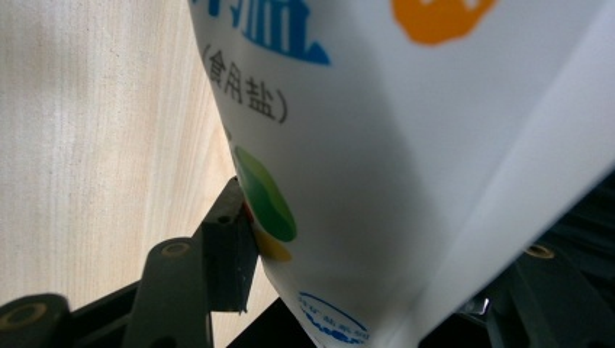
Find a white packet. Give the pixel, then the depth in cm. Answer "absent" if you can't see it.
(406, 161), 5.1 cm
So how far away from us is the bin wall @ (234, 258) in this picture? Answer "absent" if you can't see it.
absent
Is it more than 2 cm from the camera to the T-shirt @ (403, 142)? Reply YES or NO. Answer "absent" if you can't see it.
absent
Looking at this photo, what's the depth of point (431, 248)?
Around 6.2 cm
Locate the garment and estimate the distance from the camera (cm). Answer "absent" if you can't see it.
absent
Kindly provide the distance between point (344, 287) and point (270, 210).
Around 2.5 cm
